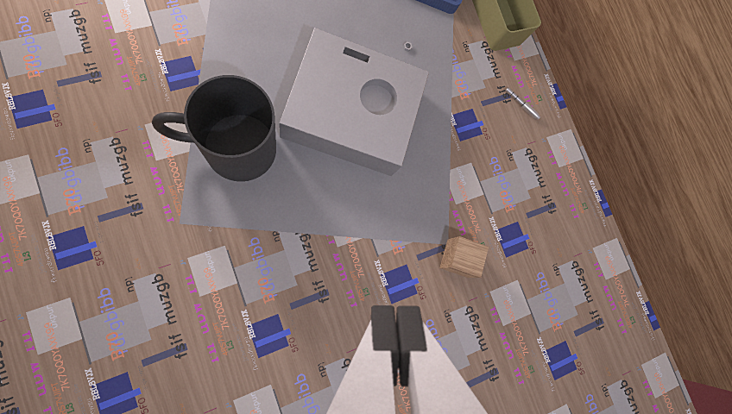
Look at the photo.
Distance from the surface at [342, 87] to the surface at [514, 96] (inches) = 9.3
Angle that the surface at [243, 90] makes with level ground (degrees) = 90
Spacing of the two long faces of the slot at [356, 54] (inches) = 0.3
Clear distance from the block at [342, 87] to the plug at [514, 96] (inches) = 4.7
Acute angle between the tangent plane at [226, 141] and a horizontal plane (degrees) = 0
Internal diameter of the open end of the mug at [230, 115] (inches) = 2.9
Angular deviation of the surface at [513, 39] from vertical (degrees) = 0
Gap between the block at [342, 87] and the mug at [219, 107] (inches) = 0.2
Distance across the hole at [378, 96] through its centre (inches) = 1.7
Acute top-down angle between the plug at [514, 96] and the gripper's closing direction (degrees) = 40
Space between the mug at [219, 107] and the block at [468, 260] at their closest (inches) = 8.8
